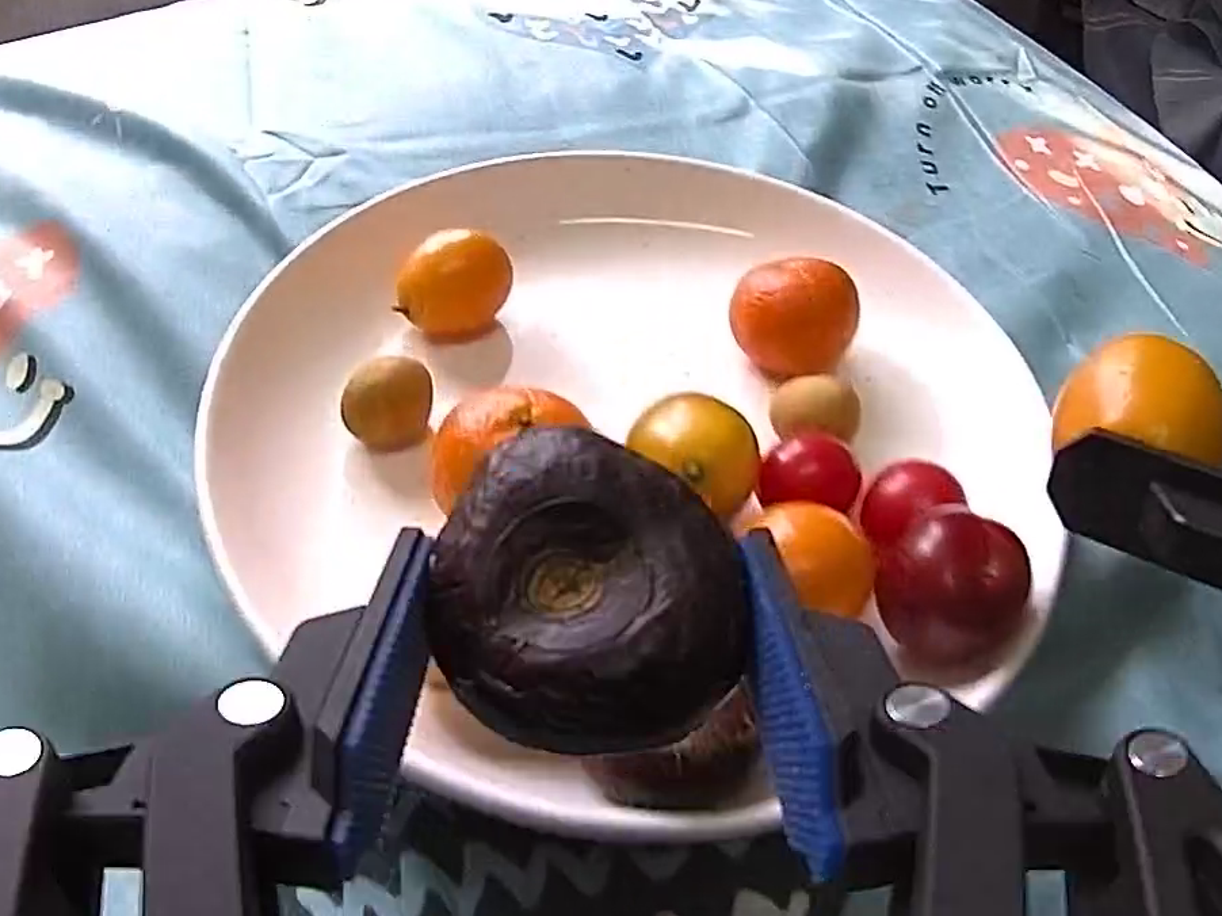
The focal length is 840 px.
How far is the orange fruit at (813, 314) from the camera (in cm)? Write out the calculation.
Actual span ≈ 4.4 cm
Opposite edges: (730, 327), (859, 307)
Apparent span = √((859 − 730)² + (327 − 307)²) = 131 px
Depth = focal length × actual span / apparent span = 840 × 4.4 / 131 = 28.2 cm
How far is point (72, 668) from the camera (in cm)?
17.3
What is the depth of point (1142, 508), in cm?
11.1
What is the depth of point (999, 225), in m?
0.351
